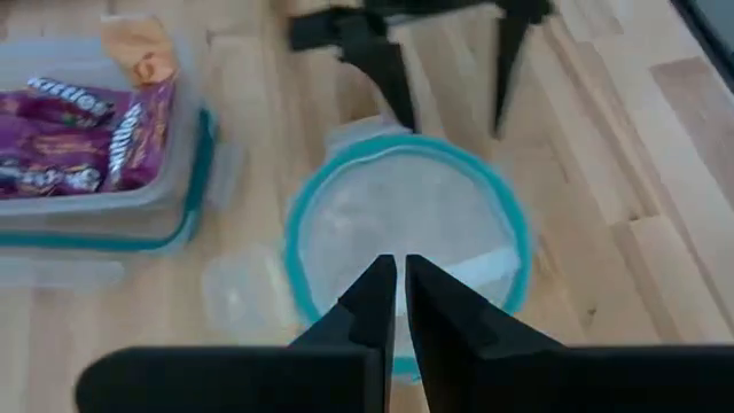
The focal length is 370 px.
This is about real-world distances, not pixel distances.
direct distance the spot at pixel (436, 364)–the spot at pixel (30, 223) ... 0.32 metres
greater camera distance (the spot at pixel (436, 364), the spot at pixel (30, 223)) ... The spot at pixel (30, 223)
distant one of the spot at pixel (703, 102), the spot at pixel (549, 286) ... The spot at pixel (703, 102)
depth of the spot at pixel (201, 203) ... 0.28 metres
